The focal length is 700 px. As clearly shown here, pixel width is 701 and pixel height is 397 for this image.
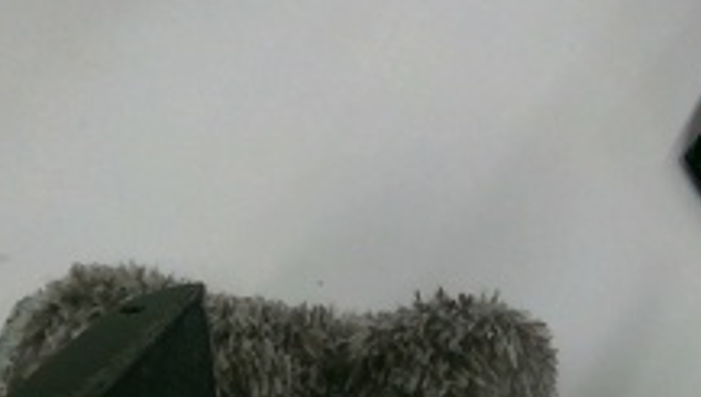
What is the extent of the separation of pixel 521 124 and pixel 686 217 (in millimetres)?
53

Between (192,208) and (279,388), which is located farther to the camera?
(192,208)

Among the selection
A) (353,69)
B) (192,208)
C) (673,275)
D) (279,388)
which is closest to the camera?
(279,388)

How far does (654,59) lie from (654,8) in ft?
0.074

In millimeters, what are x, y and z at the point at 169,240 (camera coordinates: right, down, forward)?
(-46, 11, 188)

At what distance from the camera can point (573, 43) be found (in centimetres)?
21.6

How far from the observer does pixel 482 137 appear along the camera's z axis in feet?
0.653

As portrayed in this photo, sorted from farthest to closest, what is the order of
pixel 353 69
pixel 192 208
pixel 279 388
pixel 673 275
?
pixel 353 69, pixel 192 208, pixel 673 275, pixel 279 388

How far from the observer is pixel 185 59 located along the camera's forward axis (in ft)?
0.730

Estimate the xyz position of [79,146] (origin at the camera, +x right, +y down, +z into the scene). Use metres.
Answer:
(-0.074, -0.013, 0.208)

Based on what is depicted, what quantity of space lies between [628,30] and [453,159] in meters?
0.076

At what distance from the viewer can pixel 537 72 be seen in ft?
0.692

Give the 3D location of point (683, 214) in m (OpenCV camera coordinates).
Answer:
(0.090, 0.004, 0.180)

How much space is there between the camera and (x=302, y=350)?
145 mm

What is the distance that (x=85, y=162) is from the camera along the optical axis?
0.670ft

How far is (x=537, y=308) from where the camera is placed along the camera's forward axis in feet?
0.555

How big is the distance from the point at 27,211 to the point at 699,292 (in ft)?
0.578

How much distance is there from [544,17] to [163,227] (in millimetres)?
132

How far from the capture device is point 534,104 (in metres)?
0.204

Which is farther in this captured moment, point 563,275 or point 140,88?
point 140,88

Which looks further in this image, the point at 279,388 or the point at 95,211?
the point at 95,211

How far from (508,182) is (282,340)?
0.264ft

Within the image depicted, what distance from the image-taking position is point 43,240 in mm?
192
